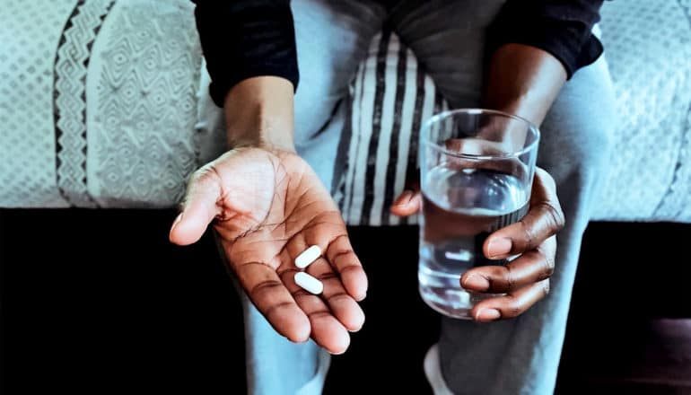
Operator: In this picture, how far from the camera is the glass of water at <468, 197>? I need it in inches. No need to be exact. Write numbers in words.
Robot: Twenty-five inches
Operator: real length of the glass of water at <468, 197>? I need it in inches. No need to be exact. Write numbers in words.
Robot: Five inches
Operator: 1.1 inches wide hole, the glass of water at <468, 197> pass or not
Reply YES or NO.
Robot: NO
